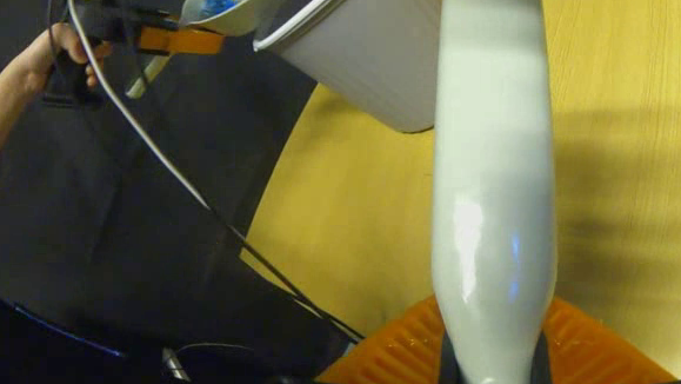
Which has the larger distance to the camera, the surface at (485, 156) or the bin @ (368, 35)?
bin @ (368, 35)
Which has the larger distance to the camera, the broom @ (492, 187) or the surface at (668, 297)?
surface at (668, 297)
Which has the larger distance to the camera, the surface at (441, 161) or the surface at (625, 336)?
surface at (625, 336)
